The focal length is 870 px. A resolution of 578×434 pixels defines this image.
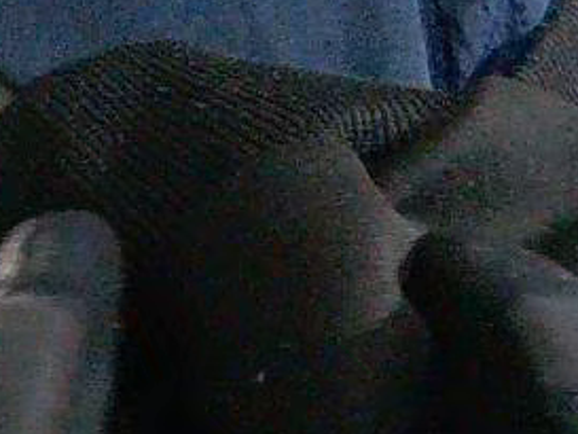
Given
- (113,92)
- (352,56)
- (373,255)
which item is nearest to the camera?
(373,255)

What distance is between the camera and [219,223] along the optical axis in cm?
9.5

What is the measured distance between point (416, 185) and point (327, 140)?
0.013 m

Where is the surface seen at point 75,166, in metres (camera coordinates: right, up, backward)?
(-0.027, 0.006, -0.107)

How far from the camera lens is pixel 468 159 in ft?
0.371

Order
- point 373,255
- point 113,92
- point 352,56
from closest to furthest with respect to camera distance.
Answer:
point 373,255 → point 113,92 → point 352,56

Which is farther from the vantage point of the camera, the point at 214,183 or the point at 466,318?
the point at 214,183

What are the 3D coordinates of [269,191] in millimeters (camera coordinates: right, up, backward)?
(-2, 3, -95)

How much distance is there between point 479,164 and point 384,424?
46mm

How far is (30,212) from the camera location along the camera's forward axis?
0.104m

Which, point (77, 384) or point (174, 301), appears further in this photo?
point (174, 301)

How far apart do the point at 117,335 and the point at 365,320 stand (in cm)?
2.4

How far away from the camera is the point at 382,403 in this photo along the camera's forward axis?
0.080m

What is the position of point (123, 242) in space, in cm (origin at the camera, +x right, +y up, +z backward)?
(-1.9, -0.3, -9.9)

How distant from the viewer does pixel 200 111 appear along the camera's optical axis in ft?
0.352

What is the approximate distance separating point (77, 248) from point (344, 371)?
0.091 ft

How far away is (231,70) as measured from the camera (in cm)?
11.3

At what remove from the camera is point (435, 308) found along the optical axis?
0.084 meters

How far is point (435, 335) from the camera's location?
0.084 m

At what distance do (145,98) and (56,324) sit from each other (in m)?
0.050

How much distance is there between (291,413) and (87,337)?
0.072ft

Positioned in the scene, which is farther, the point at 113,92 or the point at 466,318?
the point at 113,92

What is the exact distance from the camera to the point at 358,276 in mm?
87
